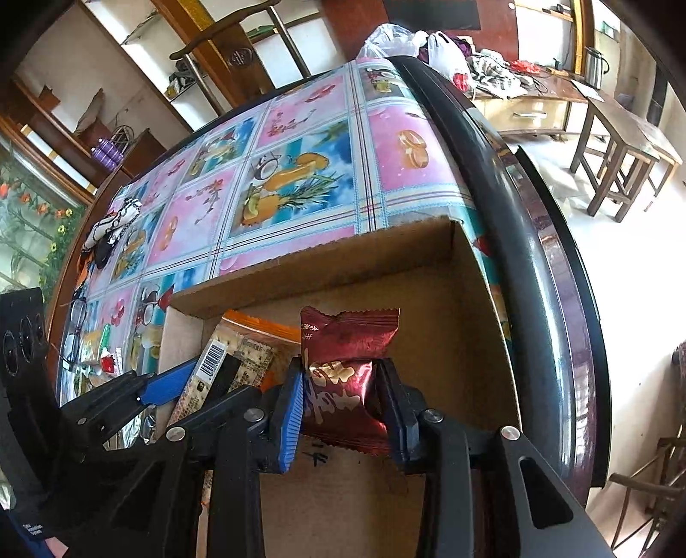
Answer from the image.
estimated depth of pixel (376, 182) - 19.1 cm
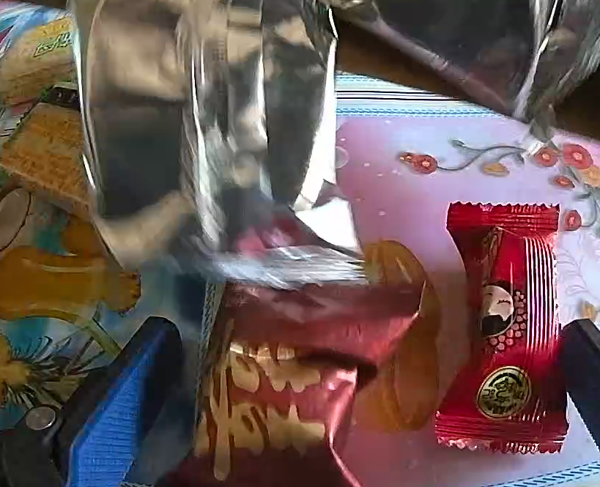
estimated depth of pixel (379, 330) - 9.4 cm
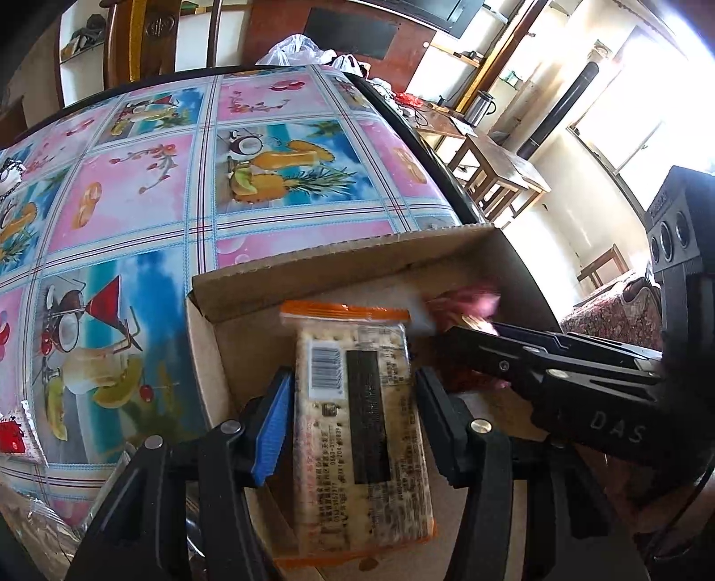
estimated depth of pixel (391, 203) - 21.7 cm
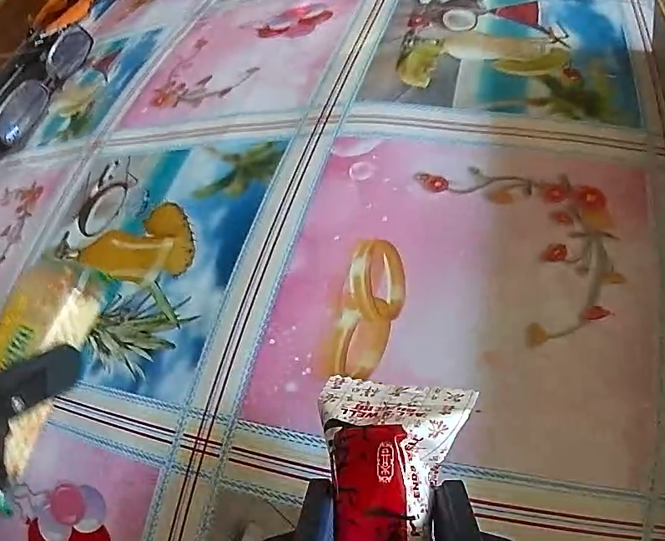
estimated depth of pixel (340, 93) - 23.7 cm
